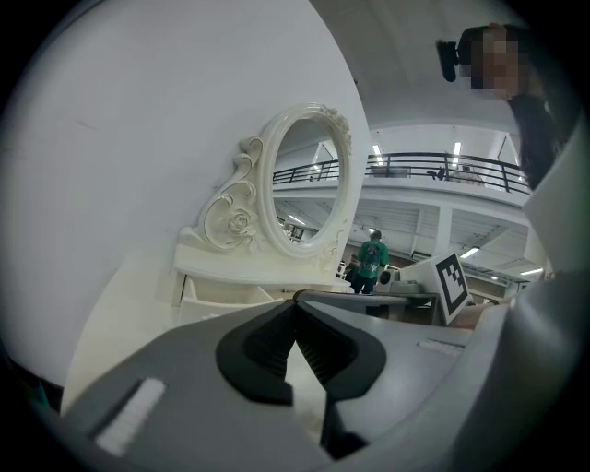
| d_depth(pixel (x=256, y=111), the drawer seen at (x=226, y=294)) | 9.8 centimeters |
| d_depth(pixel (x=382, y=177), pixel (x=238, y=287)) | 277.3 centimeters |
| d_depth(pixel (x=412, y=148), pixel (x=170, y=258)) | 241.9 centimeters |
| 3D distance between pixel (x=194, y=218) and the drawer seen at (x=226, y=294) | 20.6 centimeters |
| pixel (x=194, y=218) camera depth | 30.4 centimeters |
| pixel (x=197, y=253) distance to camera | 28.8 centimeters |
